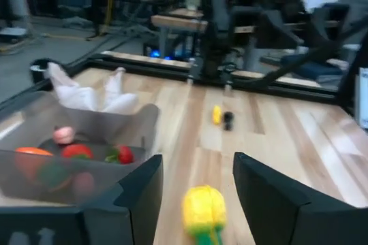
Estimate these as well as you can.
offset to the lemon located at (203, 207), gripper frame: 18 mm to the right, 105 mm down, 91 mm forward.
